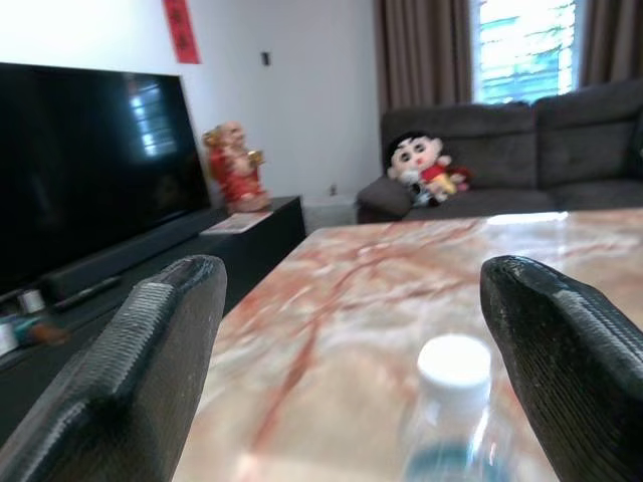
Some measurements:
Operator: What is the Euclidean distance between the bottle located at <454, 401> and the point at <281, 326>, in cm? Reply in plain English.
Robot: Roughly 36.1 centimeters.
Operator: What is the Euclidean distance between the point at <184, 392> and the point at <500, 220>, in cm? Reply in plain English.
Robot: Roughly 78.5 centimeters.
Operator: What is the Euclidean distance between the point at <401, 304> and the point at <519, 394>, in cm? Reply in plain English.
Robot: Roughly 42.9 centimeters.
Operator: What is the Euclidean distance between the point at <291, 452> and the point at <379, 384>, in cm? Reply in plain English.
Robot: Roughly 10.2 centimeters.
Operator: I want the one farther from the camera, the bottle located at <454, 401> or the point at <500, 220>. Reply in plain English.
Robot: Looks like the point at <500, 220>.
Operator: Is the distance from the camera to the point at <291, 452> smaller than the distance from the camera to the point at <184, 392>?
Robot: No.
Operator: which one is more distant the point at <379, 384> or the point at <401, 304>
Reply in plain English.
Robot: The point at <401, 304> is farther.
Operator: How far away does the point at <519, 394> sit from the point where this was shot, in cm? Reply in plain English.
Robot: Maybe 8.5 centimeters.
